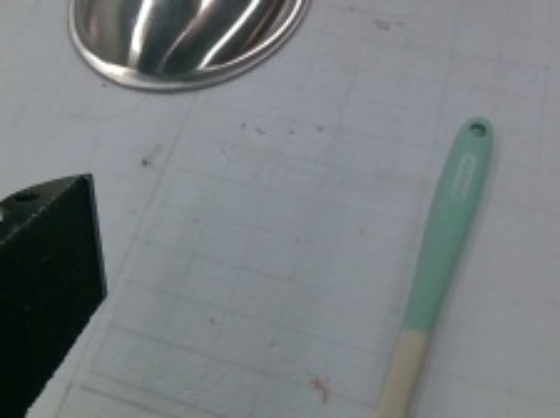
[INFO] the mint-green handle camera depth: 24.5cm
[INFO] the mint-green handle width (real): 1.7cm
